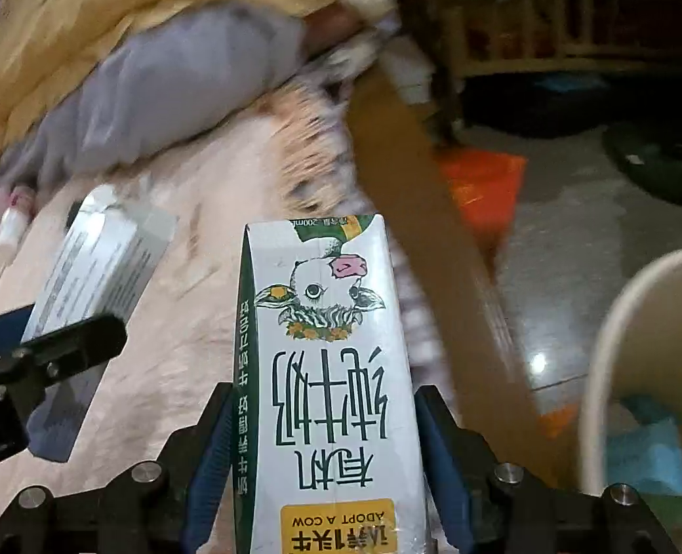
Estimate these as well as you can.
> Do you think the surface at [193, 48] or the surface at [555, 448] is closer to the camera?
The surface at [555, 448], by the look of it.
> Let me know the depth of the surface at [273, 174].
About 32.3 cm.
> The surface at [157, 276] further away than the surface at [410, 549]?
Yep.
